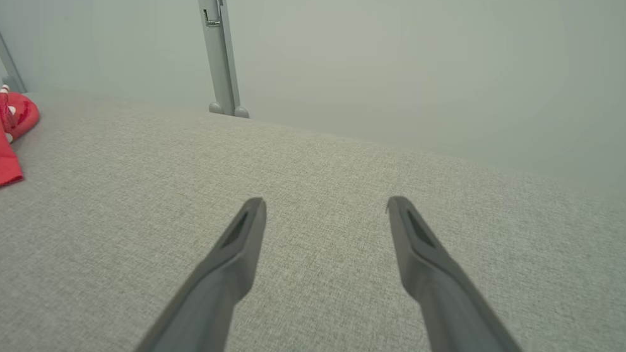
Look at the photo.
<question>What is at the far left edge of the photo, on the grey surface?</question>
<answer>a red fabric-like item with white spots</answer>
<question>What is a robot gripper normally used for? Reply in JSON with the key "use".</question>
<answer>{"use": "grasping and holding objects"}</answer>
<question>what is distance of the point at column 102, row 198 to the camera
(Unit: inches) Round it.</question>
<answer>9</answer>
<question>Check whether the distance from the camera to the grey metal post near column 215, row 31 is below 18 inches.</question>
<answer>No</answer>
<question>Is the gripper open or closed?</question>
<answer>It's open</answer>
